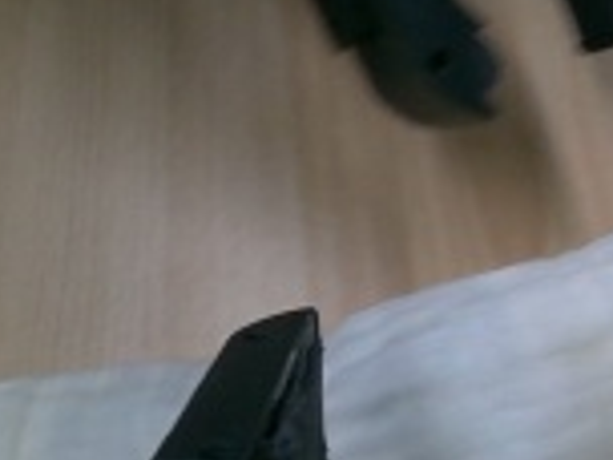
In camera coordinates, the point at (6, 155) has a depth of 19 cm.
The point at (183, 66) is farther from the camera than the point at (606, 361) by 6 cm.
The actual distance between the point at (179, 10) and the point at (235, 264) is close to 7 cm.
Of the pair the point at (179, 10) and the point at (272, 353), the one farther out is the point at (179, 10).
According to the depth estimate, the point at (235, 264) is 16 cm from the camera.
